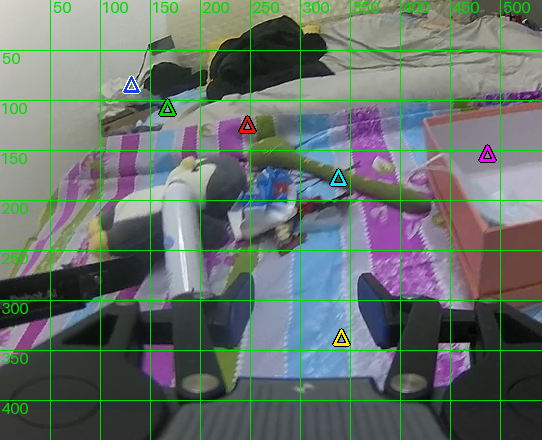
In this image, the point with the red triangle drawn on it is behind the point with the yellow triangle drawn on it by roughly 47.0 cm.
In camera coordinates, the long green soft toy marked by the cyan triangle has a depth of 63.5 cm.
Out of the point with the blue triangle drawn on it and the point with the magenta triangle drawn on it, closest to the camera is the point with the magenta triangle drawn on it.
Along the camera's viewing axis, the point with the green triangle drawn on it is 164.8 cm out.
